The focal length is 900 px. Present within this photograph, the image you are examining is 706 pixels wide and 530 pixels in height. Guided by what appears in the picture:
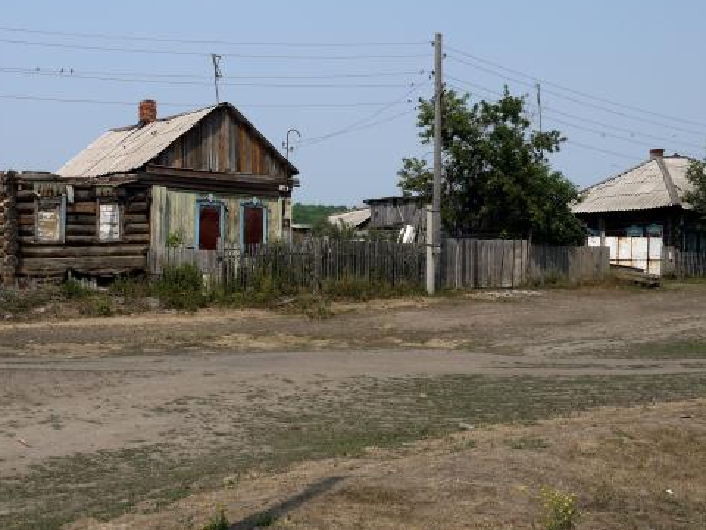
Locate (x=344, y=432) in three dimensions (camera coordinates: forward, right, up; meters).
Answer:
(9.56, -0.09, -1.77)

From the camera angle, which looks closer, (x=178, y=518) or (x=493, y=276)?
(x=178, y=518)

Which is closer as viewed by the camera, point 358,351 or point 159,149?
point 358,351

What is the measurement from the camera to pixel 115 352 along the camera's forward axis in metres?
15.7

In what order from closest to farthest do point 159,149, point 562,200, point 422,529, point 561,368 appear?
1. point 422,529
2. point 561,368
3. point 159,149
4. point 562,200

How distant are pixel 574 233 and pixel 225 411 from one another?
78.7 feet

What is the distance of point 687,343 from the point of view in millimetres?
19510

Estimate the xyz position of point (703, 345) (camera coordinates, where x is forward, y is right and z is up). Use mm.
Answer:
(19272, 7323, -1678)

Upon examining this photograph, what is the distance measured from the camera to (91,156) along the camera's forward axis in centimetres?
3014

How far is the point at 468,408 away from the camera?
11.2 metres

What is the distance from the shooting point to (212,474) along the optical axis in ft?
24.5

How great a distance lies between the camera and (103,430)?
9187mm

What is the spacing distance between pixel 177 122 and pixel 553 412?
20057 mm

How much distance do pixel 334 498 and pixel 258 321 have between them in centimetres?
1503

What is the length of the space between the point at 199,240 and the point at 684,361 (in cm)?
1492

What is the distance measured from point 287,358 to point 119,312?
7.04 m

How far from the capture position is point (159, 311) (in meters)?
21.6

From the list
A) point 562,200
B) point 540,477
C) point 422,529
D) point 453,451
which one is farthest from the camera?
point 562,200

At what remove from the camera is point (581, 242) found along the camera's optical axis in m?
33.7

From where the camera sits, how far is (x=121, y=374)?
12.8 m

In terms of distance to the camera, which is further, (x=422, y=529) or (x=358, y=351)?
(x=358, y=351)

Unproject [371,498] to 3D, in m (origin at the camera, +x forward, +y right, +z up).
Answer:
(5.84, 0.12, -1.51)

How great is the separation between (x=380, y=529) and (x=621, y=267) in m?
32.8
